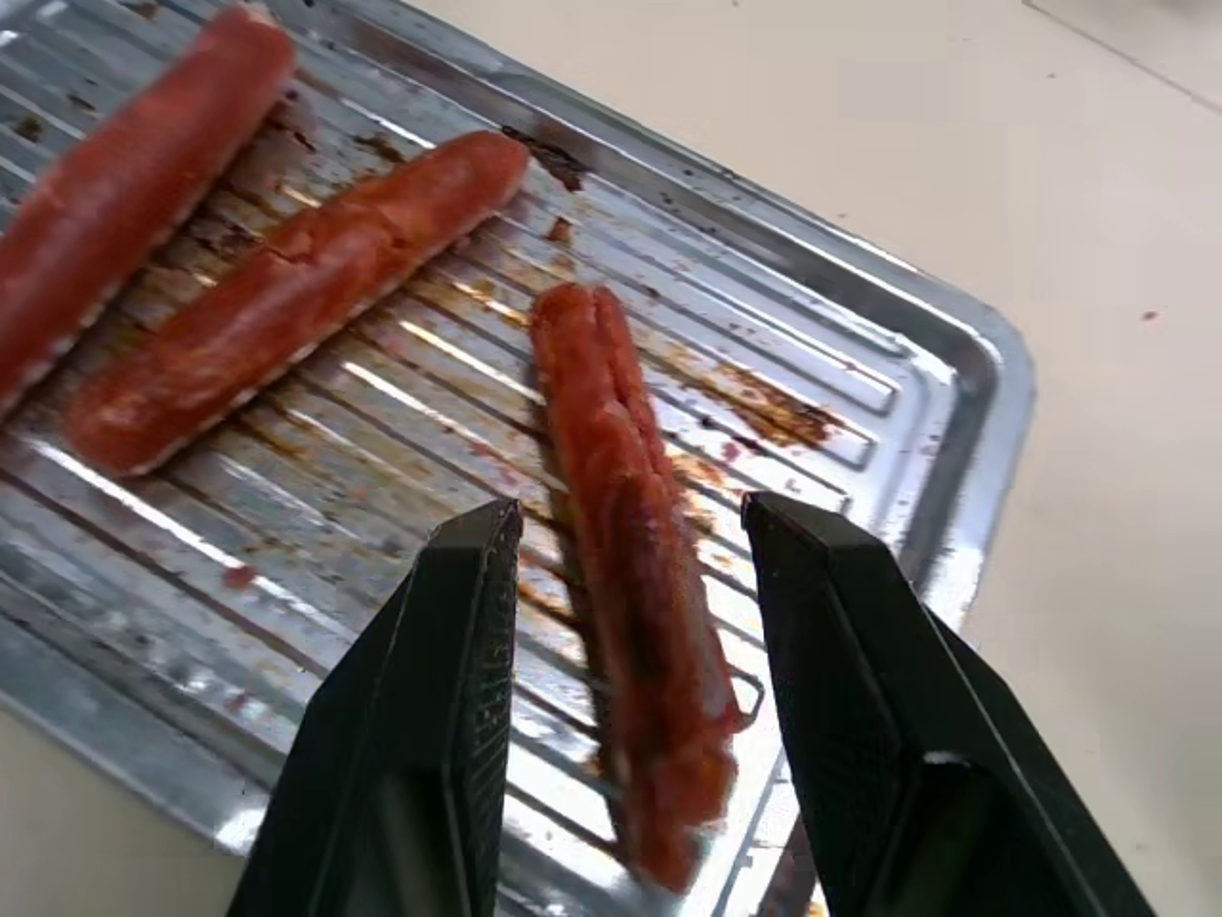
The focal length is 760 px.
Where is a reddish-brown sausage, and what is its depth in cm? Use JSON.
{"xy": [676, 715], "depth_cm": 11.9}
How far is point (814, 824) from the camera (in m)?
0.07
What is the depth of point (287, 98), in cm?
17.5
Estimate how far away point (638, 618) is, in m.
0.12
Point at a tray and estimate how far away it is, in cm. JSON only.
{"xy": [180, 606], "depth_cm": 12.3}
